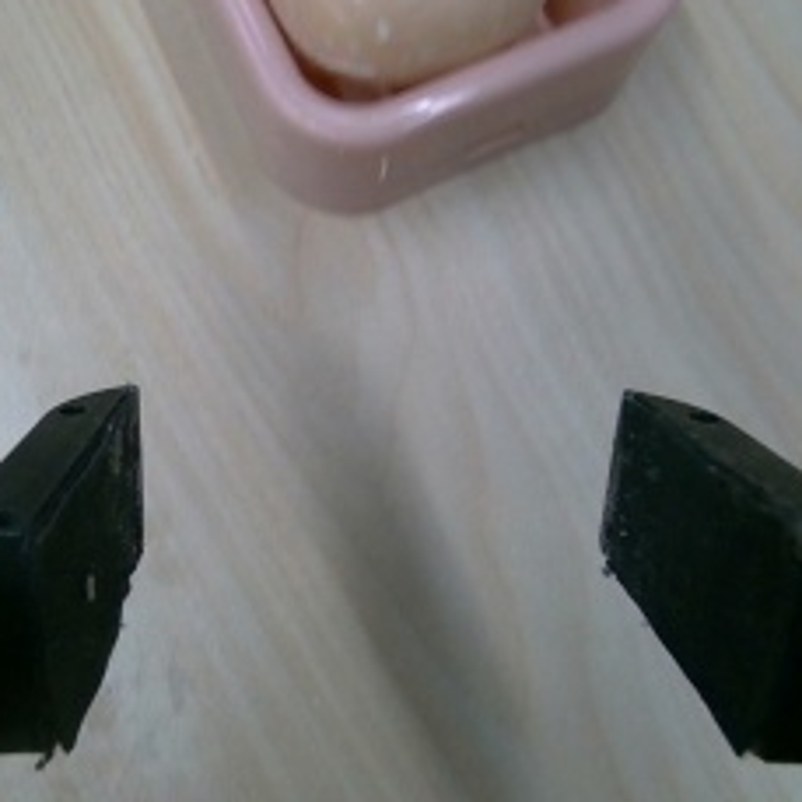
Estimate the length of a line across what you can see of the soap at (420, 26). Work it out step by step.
Physical size ≈ 4.7 cm
Edge pixels: (281, 26), (541, 26)
Apparent size = 541 − 281 = 260 px
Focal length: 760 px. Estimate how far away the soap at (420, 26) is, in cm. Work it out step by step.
Distance = focal length × physical size ÷ apparent size = 760 × 4.7 ÷ 260 = 13.7 cm
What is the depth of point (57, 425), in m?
0.085
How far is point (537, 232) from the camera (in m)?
0.165
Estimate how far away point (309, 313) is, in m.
0.164
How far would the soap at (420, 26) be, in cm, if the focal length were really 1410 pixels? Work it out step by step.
Distance = focal length × physical size ÷ apparent size = 1410 × 4.7 ÷ 260 = 25.5 cm
